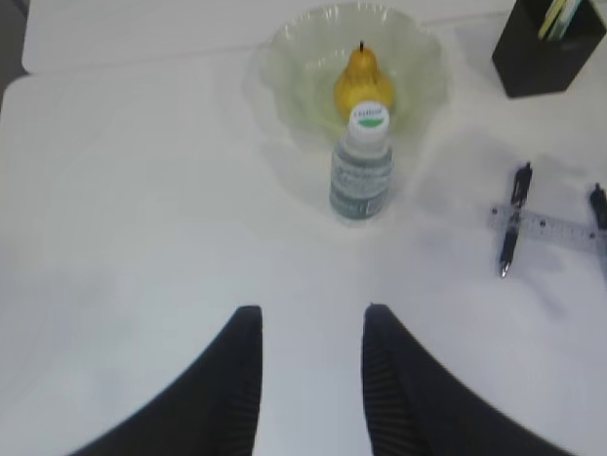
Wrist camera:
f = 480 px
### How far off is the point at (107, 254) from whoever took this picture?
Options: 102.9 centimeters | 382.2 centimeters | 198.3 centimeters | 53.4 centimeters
53.4 centimeters

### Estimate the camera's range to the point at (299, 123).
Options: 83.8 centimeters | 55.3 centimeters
55.3 centimeters

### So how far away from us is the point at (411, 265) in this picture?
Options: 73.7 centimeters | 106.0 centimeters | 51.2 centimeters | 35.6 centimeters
51.2 centimeters

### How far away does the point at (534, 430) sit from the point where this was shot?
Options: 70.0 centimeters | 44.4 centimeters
44.4 centimeters

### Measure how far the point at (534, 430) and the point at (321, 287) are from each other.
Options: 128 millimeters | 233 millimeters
233 millimeters

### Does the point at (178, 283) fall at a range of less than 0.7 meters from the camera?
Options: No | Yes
Yes

